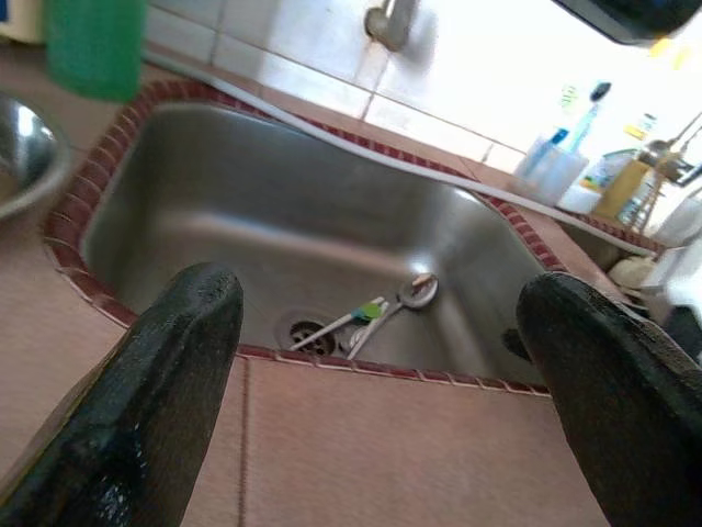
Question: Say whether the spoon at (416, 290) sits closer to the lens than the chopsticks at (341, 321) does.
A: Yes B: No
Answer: B

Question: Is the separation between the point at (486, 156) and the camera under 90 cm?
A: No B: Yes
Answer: B

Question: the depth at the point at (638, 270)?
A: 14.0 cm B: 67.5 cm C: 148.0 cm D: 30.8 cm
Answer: B

